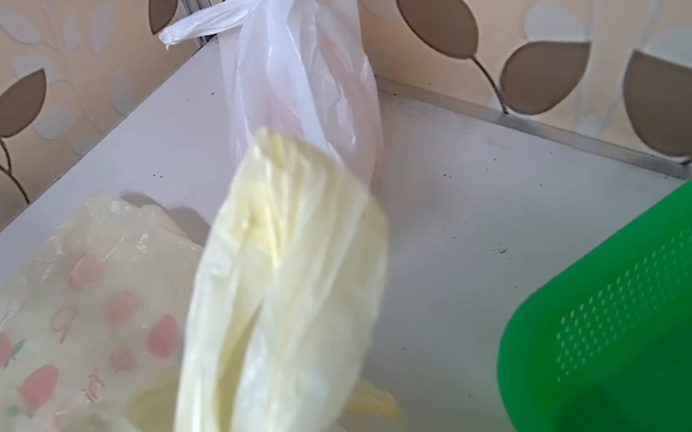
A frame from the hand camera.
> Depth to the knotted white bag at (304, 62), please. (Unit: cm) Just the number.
39.6
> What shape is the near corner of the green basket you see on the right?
The corner of the green basket is rounded.
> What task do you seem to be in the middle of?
I seem to be handling or sorting plastic bags on a white surface.
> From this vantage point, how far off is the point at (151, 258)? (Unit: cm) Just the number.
50.4
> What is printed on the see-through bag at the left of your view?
pink and red fruit-like shapes
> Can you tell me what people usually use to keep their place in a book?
a bookmark
